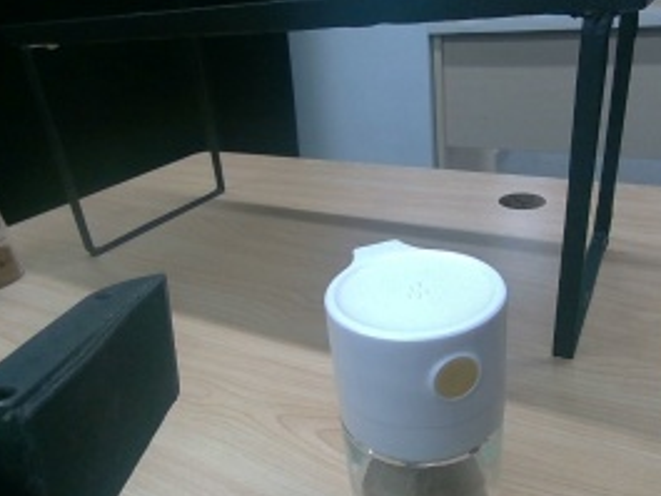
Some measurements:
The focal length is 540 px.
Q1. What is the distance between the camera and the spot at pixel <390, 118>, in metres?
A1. Around 2.15 metres

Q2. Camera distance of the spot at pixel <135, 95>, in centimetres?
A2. Around 145 centimetres

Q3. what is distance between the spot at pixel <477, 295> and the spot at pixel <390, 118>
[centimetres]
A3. Around 202 centimetres

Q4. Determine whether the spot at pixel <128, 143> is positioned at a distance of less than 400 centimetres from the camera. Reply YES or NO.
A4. YES

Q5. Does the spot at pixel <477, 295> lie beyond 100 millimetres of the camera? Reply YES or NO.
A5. YES

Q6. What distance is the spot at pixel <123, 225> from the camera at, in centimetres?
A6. Around 77 centimetres

